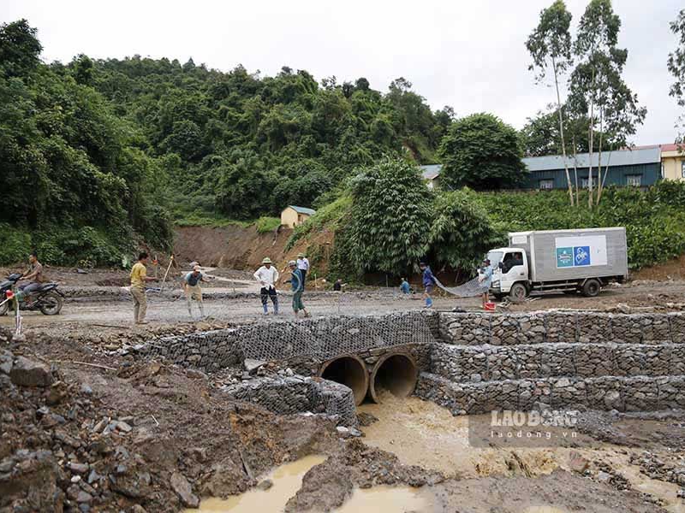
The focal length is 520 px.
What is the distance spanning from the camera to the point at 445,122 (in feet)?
250

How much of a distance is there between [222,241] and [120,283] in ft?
84.6

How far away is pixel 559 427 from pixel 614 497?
4.54 metres

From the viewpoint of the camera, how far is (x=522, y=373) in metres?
14.8

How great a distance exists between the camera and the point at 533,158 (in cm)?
4207

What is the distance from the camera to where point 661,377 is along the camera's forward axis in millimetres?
14849

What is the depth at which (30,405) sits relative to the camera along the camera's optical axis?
244 inches

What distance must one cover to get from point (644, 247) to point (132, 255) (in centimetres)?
2613

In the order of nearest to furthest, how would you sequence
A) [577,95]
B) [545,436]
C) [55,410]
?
[55,410] < [545,436] < [577,95]

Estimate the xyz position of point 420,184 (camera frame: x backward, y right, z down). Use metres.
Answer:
(-26.43, 3.94, -3.64)

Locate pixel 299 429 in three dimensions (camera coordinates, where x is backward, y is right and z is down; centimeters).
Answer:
(-903, -74, 298)

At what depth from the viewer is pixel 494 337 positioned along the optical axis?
15.6 m

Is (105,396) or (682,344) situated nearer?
(105,396)

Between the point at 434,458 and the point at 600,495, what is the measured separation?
3.35 metres

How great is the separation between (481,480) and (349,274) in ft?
62.1

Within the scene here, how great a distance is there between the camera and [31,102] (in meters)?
24.3

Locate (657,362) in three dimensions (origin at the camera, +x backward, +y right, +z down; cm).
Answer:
(-1521, 909, 305)

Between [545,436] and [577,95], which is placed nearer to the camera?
[545,436]

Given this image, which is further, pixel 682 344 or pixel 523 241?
pixel 523 241

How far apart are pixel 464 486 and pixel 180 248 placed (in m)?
43.5

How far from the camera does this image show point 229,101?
6424cm

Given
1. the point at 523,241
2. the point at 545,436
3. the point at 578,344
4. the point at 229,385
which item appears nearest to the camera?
the point at 229,385

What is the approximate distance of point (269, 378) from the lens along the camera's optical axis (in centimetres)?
1097
